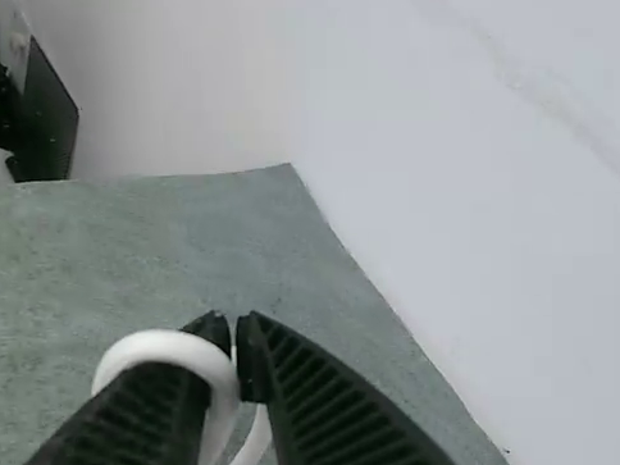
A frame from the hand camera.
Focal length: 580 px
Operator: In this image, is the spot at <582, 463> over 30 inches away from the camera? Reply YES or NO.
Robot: NO.
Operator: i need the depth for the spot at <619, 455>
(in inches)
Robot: 15.3 inches.
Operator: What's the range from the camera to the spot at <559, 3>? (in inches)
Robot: 15.0 inches.
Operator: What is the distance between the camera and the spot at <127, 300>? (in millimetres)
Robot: 419 millimetres.
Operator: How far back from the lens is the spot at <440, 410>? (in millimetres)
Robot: 463 millimetres.
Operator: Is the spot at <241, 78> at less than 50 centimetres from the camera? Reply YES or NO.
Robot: NO.
